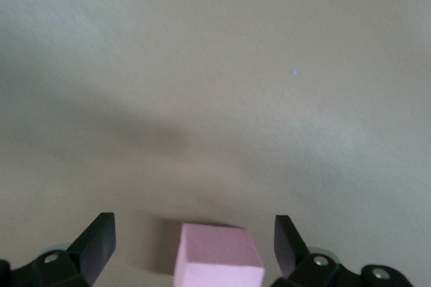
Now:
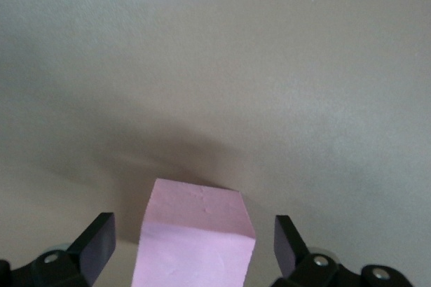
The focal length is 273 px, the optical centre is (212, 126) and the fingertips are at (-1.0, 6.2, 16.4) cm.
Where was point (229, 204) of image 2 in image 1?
[240, 241]
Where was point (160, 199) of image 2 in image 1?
[191, 242]
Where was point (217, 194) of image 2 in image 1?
[230, 233]
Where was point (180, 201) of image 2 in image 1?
[205, 242]
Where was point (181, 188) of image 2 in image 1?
[203, 231]
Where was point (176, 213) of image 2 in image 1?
[203, 252]
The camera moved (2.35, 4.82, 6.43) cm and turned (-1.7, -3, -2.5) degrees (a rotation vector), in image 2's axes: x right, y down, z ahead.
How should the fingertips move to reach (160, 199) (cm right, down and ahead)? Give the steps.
Match in image 1: (191, 242)
Lens distortion: small
Corrected for the turn = (191, 242) rotated by (1.7, 3, 2.5) degrees = (201, 232)
Shift in x = 201 - 160 = 41 px
Pixels from centre = 201 - 212 = -11 px
Depth = (focal length * move right - pixels from centre * move ahead) / shift = (273 * 2.35 - (-11) * 6.43) / 41 = (641.55 - (-70.73)) / 41 = 712.28 / 41 = 17.4 cm
Right of the camera = (x - centre x) * depth / focal length = (160 - 212) * 17.4 / 273 = -3.3 cm
Down from the camera = (y - centre y) * depth / focal length = (199 - 126) * 17.4 / 273 = 4.7 cm
Offset = (right, down, depth) - fingertips = (-3.3, 4.7, 17.4) - (-1.0, 6.2, 16.4) = (-2.3, -1.5, 1.0) cm
Between the fingers? maybe
